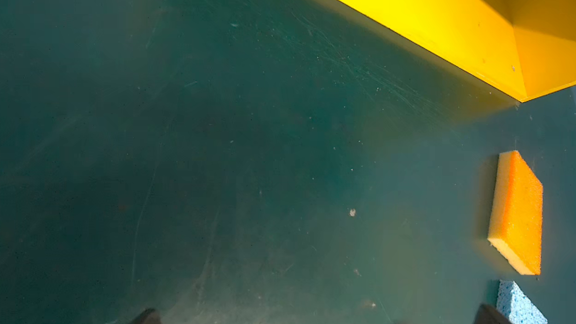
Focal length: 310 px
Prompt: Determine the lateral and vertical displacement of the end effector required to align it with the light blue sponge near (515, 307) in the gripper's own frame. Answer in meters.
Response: Shift 0.194 m to the right and 0.180 m down.

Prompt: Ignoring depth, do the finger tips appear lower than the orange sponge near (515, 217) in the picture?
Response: Yes.

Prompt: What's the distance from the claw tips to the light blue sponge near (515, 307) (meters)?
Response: Estimated at 0.298 m.

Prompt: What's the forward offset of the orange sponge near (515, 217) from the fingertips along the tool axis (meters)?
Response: The orange sponge near (515, 217): 0.196 m.

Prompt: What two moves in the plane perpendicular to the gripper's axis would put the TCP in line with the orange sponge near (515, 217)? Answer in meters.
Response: To center the orange sponge near (515, 217) on the tool axis, the gripper moves 0.214 m to the right and 0.128 m down.

